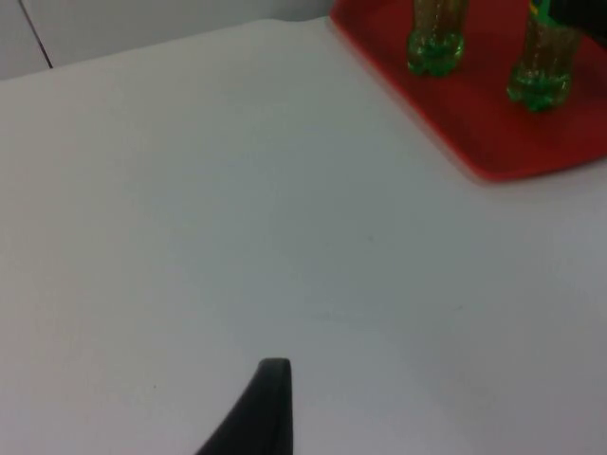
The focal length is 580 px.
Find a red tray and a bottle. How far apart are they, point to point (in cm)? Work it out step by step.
Red tray: at (506, 142), depth: about 56.8 cm
Bottle: at (434, 43), depth: about 61.7 cm
Offset in the image plane: about 12.8 cm
Depth offset = 61.7 - 56.8 = 4.9 cm
Distance = sqrt(offset in the image plane^2 + depth offset^2) = sqrt(12.8^2 + 4.9^2) = 13.7 cm
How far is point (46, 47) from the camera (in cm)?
68.1
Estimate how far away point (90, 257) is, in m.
0.510
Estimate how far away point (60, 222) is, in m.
0.539
